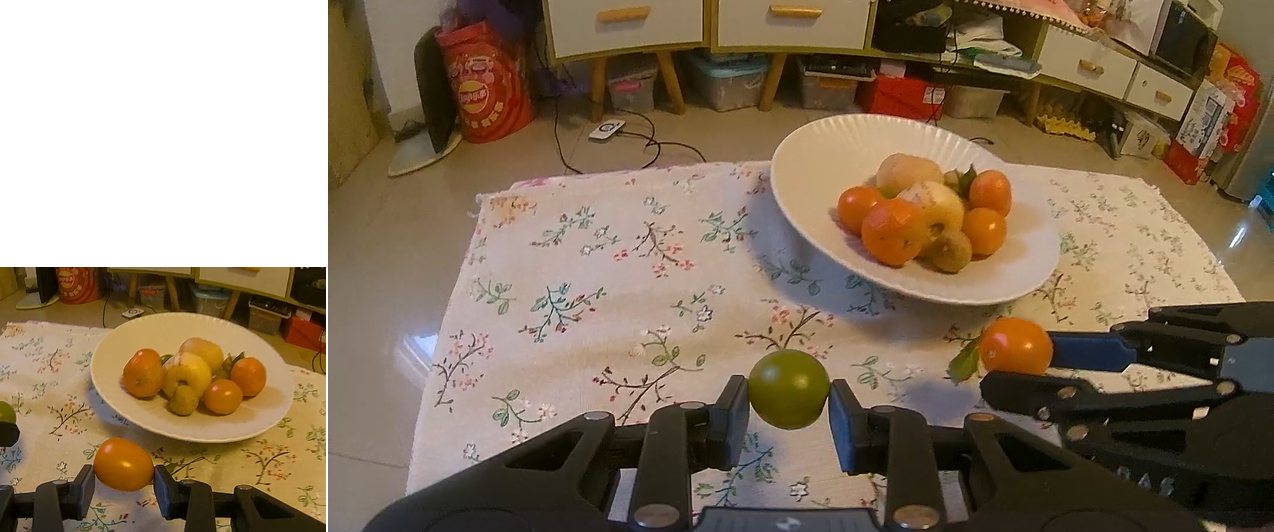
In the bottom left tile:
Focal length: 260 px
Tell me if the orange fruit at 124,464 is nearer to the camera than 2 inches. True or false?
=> false
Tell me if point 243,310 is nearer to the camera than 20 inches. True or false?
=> false
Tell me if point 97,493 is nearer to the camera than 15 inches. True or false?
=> true
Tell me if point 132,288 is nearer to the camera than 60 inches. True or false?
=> true
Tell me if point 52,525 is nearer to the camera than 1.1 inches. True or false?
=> false
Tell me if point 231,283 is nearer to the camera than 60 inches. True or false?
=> true
